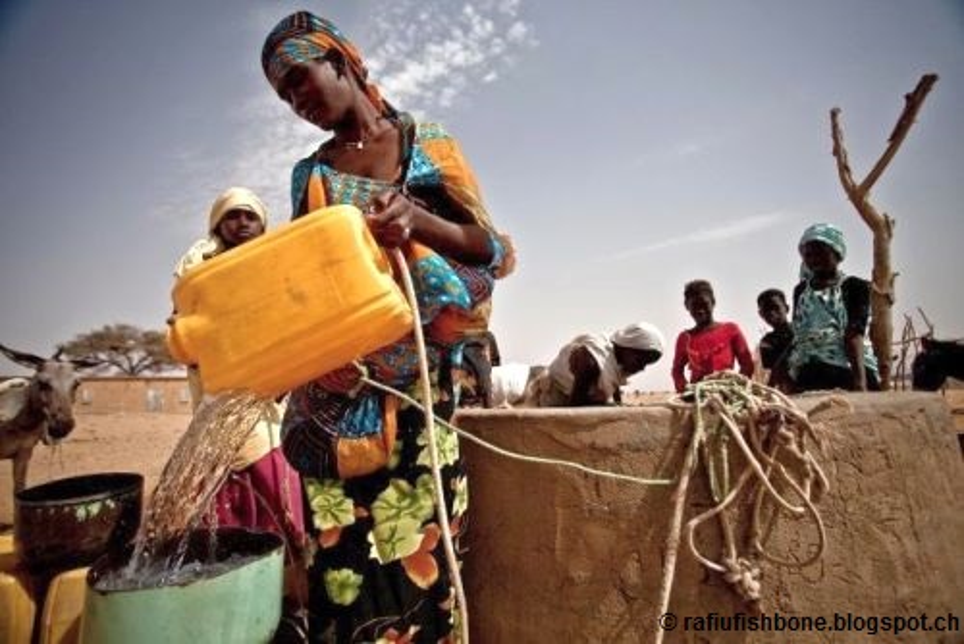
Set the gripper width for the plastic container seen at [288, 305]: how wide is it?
0.24 m
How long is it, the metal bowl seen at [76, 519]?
0.38 m
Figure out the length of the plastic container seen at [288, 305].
0.38 m
